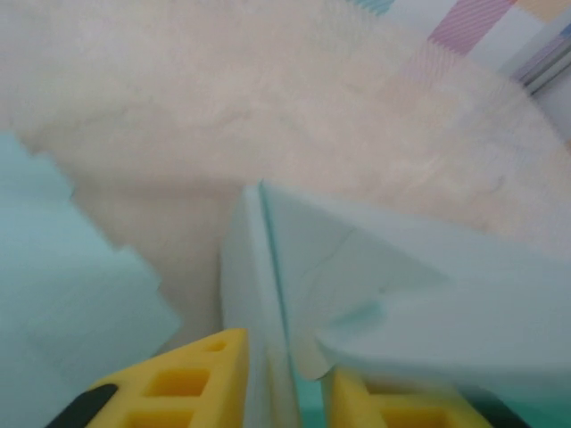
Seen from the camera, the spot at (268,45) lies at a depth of 28.0 cm.
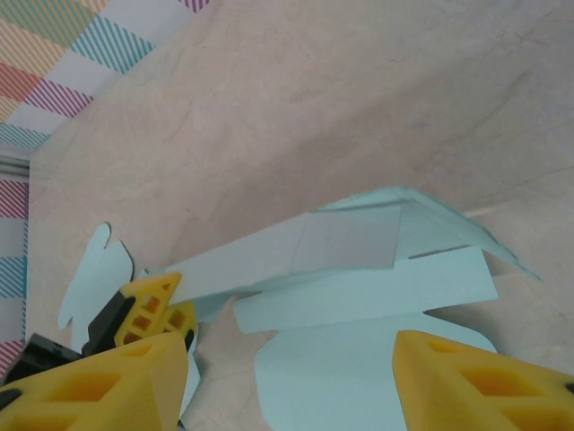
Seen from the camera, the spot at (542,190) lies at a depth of 22.1 cm.
